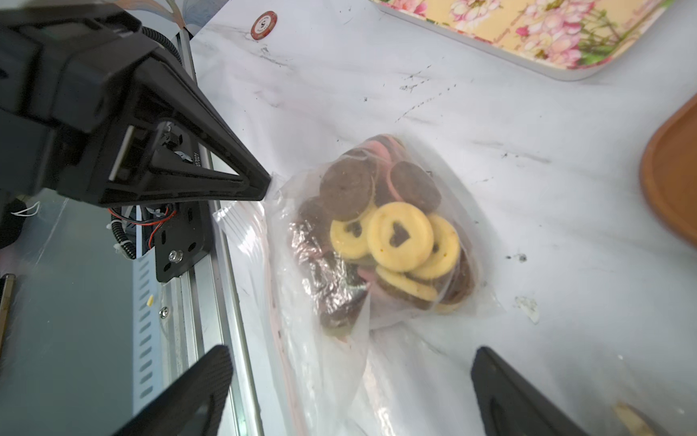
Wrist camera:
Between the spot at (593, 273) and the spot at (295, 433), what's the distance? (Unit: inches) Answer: 7.3 in
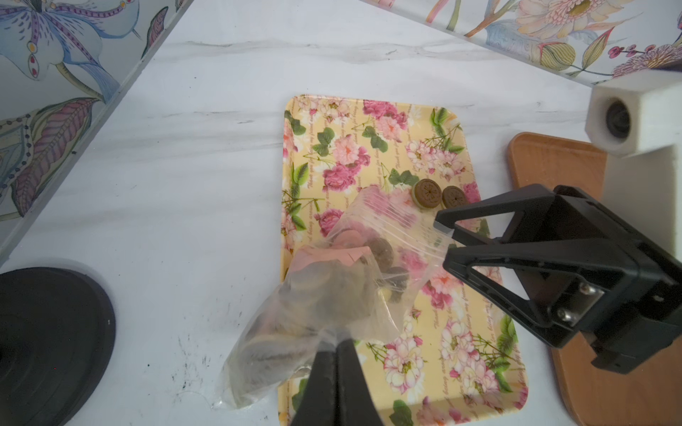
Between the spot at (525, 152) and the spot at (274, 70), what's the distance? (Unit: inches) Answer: 13.1 in
